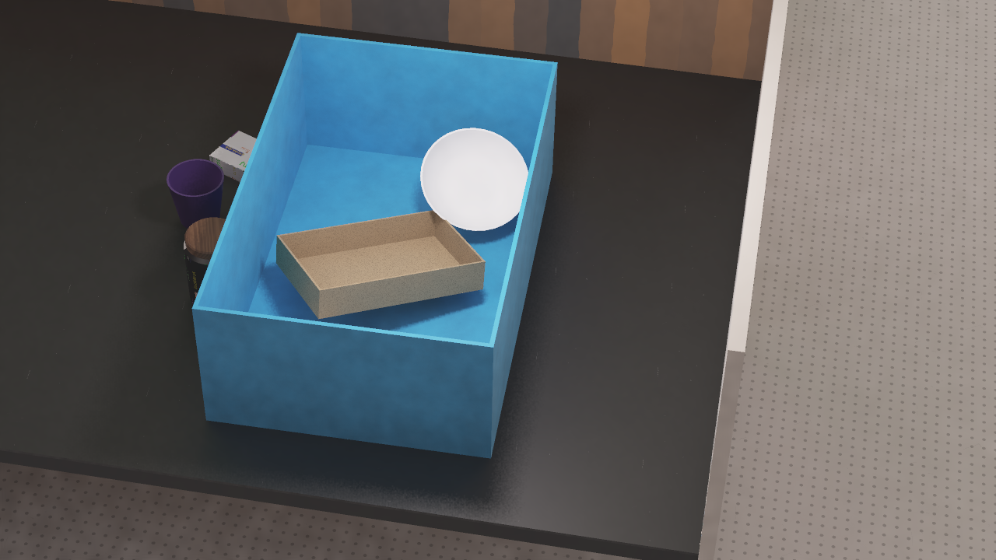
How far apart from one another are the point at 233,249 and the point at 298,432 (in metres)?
0.270

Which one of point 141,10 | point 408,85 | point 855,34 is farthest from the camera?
point 855,34

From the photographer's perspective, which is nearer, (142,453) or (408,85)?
(142,453)

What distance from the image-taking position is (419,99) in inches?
121.36

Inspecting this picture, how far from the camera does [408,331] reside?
289.3cm

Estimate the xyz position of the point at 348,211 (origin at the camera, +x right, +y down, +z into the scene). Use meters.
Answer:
(-0.229, -0.106, 3.075)

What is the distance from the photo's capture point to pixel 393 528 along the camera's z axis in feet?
11.354

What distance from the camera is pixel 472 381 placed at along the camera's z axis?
8.613ft

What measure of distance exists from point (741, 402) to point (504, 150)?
87.9 cm

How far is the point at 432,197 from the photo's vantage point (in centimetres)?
301.4

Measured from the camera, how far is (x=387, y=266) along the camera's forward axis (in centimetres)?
294.1

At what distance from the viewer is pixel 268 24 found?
3.412m

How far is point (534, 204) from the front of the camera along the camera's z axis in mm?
2904

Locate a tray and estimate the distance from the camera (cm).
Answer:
[379,263], 294.7 cm

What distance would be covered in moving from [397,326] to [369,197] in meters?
0.282

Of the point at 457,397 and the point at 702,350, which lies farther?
the point at 702,350

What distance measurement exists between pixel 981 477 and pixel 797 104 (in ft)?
3.490

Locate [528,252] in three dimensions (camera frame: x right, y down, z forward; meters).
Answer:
(0.045, -0.040, 2.912)
